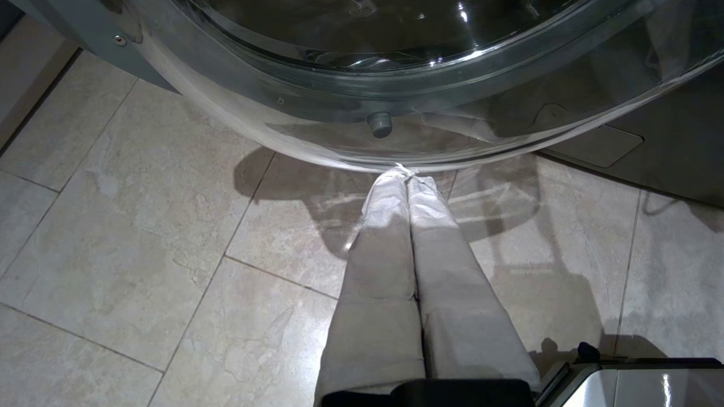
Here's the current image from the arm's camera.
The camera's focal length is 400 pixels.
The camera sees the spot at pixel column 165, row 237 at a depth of 70.5 cm.
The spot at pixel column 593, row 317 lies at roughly 64.7 cm from the camera.
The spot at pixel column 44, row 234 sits 71.2 cm from the camera.
